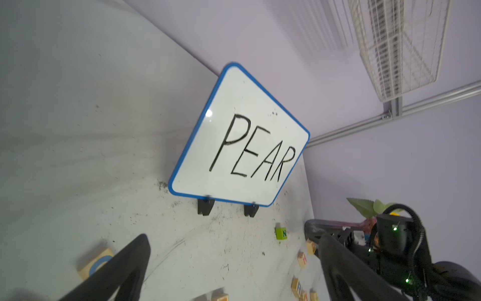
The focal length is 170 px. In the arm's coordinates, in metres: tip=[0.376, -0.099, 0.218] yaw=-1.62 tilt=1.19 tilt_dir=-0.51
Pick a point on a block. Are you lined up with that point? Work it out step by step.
Block: pixel (106, 255)
Going straight down, the gripper lands at: (118, 247)
Gap right in the image ≈ -0.015 m
Gap up in the image ≈ -0.008 m
Image right, in the arm's axes = (cos(yaw), sin(yaw)) = (cos(-1.62), sin(-1.62)) = (-0.049, -0.999)
Image up, in the arm's axes = (-sin(yaw), cos(yaw)) = (0.999, -0.049)
Move = gap right × image right + gap up × image up = -0.015 × (-0.049, -0.999) + (-0.008) × (0.999, -0.049) = (-0.007, 0.015) m
New position = tip + move = (0.376, -0.099) + (-0.007, 0.015) = (0.369, -0.084) m
Distance to move = √((-0.007)² + 0.015²) = 0.017 m
Lined up (within 0.02 m)? 0.017 < 0.02, so yes
